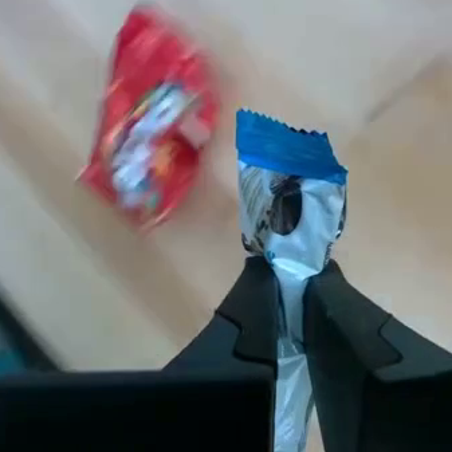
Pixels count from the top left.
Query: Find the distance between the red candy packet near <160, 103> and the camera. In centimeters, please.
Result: 16.8 centimeters.
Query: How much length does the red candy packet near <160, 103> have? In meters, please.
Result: 0.077 meters.
